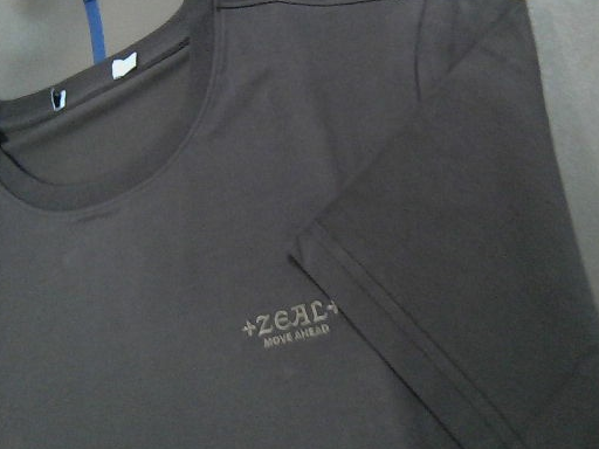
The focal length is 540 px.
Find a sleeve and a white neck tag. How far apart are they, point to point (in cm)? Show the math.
Sleeve: at (446, 251), depth ≈ 25.2 cm
White neck tag: at (121, 67), depth ≈ 34.5 cm
Gap in the image plane ≈ 21.2 cm
Depth gap = 34.5 − 25.2 = 9.3 cm
Straight-line distance = √(gap in the image plane² + depth gap²) = √(21.2² + 9.3²) = 23.2 cm
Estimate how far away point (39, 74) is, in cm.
37.4
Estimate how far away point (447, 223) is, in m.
0.254
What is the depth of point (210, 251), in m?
0.298
